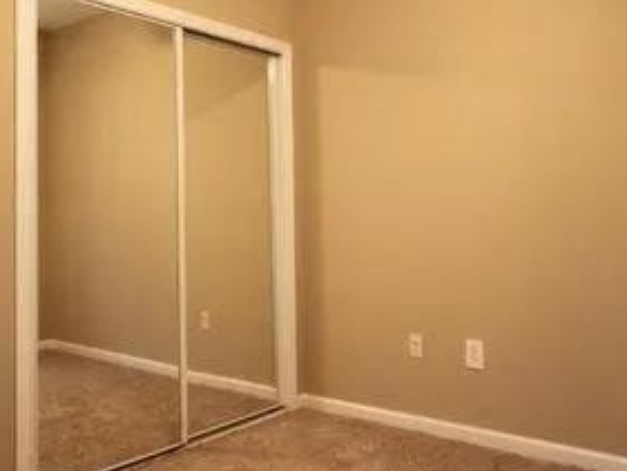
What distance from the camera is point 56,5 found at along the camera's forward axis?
273cm

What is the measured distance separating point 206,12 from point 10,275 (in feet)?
5.15

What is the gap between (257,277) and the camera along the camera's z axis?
3583 millimetres

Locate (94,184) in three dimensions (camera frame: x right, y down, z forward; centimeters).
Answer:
(-124, -30, 350)

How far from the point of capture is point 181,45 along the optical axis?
9.66 feet

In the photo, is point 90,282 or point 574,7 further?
point 90,282

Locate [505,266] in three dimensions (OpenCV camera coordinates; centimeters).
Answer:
(88, 13, 286)

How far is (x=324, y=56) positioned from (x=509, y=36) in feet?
3.47

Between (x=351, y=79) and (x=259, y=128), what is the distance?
0.60 meters

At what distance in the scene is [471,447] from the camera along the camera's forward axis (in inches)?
116

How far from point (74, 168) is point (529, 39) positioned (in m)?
2.44

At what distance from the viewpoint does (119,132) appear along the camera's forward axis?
3527 mm

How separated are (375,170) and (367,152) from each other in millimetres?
111

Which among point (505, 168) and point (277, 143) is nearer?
point (505, 168)

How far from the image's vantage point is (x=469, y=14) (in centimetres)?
289

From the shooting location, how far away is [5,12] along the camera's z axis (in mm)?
2258

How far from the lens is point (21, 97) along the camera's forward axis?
232cm

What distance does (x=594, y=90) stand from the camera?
257cm

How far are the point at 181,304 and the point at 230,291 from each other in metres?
0.53

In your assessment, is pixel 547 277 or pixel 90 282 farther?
pixel 90 282

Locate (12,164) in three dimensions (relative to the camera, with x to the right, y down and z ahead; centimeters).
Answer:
(-113, -27, 230)
